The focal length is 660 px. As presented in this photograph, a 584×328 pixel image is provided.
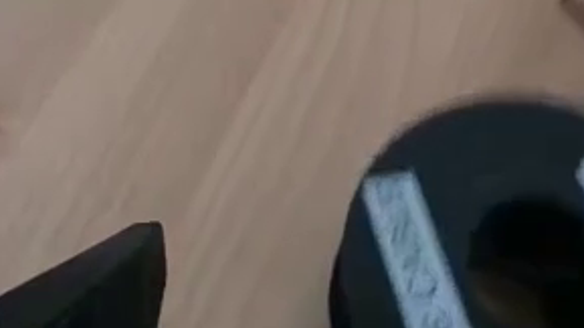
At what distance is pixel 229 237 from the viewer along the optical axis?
14.9 cm

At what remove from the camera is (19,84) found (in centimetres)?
16.5

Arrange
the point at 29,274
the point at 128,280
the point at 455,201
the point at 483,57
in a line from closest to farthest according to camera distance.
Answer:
the point at 128,280, the point at 455,201, the point at 29,274, the point at 483,57

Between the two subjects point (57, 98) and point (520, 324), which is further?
point (57, 98)

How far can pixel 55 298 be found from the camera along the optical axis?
78 mm

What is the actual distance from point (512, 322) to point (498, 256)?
0.015 metres

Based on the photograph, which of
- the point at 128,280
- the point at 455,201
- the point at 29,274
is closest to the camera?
the point at 128,280

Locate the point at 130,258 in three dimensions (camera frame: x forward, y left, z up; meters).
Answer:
(0.091, 0.022, -0.013)

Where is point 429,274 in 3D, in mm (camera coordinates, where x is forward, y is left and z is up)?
(112, -24, -19)

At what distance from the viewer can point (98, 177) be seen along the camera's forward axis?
15.4 centimetres

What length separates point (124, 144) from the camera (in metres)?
0.158

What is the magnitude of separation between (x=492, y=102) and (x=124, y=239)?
0.238 ft

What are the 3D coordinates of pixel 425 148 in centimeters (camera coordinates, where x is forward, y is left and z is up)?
(12.2, -2.5, 0.3)

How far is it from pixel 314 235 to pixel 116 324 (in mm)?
68

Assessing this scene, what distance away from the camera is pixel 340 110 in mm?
162

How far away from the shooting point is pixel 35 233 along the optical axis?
14.9 cm

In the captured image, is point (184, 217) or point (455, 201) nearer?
point (455, 201)

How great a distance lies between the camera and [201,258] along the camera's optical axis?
14.7cm

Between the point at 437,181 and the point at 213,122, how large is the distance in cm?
6.3

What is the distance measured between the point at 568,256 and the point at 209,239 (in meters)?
0.076

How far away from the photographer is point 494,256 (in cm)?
11.9

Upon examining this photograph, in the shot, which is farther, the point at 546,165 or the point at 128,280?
the point at 546,165

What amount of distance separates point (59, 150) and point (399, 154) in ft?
0.273
